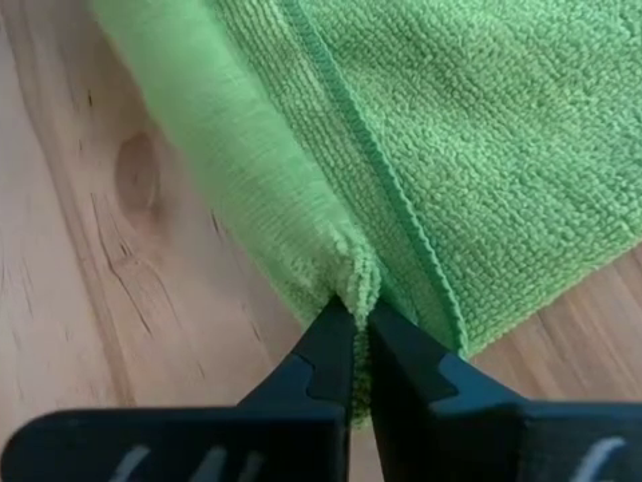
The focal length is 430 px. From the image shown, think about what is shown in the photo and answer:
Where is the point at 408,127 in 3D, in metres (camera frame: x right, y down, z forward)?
(0.023, -0.030, 0.115)

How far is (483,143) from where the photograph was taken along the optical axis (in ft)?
0.369

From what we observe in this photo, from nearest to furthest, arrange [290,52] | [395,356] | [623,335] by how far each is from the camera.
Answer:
[395,356]
[623,335]
[290,52]

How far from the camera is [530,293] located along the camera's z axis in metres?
0.104

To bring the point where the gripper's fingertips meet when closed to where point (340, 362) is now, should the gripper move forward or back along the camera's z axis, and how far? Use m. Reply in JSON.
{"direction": "back", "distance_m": 0.037}

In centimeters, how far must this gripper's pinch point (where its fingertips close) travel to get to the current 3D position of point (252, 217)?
3.8

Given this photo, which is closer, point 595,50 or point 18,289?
point 595,50

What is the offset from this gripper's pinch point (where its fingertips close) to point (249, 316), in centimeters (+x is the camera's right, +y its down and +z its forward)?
(-2.9, 0.1, 0.5)

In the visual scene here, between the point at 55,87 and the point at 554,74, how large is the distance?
14.7cm

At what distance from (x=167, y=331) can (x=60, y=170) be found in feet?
0.202

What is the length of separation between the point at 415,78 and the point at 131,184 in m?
0.086

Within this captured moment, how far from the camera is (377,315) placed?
9.4 centimetres

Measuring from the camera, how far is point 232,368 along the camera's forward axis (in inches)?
4.44

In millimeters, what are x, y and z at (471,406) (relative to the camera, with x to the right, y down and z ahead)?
(20, 22, 58)

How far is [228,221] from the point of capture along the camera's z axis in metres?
0.116

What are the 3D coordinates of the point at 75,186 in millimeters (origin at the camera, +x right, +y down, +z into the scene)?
(-74, -16, 131)

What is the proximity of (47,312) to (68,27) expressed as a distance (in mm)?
91

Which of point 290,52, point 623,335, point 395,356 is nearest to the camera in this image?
point 395,356

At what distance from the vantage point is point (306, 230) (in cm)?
10.8

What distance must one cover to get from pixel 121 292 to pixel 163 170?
0.037 meters

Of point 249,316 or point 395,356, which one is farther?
point 249,316

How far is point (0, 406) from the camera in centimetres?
12.8

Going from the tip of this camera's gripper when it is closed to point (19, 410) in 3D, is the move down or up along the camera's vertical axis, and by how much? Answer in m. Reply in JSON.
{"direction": "down", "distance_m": 0.031}

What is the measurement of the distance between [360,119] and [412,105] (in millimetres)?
15

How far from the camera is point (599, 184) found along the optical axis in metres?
0.105

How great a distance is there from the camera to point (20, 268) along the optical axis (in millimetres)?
132
